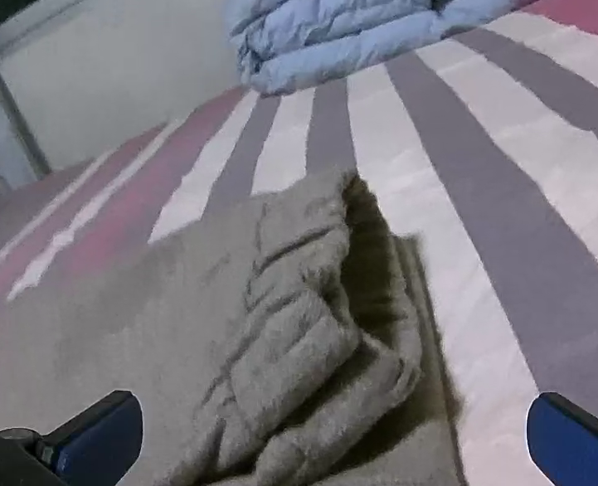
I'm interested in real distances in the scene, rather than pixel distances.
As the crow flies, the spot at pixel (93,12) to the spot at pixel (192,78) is 38.4 cm.
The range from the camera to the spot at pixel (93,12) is 174.9 cm.
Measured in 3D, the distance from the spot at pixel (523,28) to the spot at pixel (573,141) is 39.4 cm.
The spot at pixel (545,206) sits 31.2 cm from the camera.
